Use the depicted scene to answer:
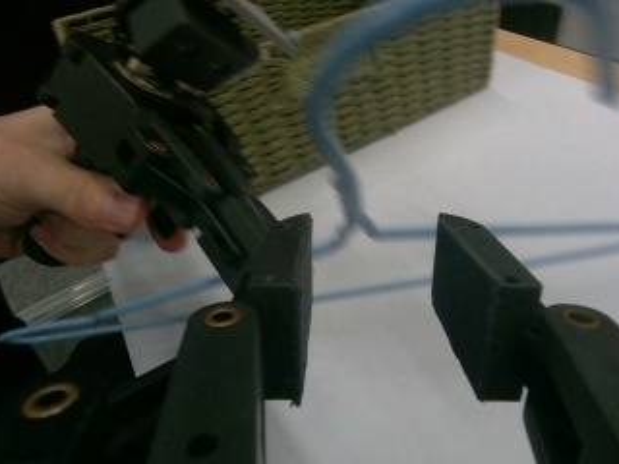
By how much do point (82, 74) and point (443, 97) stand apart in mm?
343

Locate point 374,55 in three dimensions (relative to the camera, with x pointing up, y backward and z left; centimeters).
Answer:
(15.2, -35.8, -5.6)

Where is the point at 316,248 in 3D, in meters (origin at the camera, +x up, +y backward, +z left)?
(-0.013, -0.321, -0.006)

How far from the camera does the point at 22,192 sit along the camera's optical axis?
17.8 centimetres

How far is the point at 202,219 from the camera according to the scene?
0.512 feet

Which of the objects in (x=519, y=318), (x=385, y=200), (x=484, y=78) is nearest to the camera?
(x=519, y=318)

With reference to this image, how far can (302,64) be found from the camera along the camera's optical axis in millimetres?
332

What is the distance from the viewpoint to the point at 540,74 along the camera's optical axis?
44.6 centimetres

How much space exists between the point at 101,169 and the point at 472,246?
6.15 inches

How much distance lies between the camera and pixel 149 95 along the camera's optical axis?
171mm

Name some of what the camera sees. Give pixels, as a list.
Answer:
- hanger wire (507,232)

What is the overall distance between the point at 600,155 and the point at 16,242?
41.4cm

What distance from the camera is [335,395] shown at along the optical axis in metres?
0.240

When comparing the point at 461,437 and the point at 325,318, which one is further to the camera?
the point at 325,318

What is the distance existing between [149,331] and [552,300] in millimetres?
266

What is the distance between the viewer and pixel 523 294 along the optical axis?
70 mm

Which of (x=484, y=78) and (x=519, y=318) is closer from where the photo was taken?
(x=519, y=318)

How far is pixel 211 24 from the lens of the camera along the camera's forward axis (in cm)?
16.7
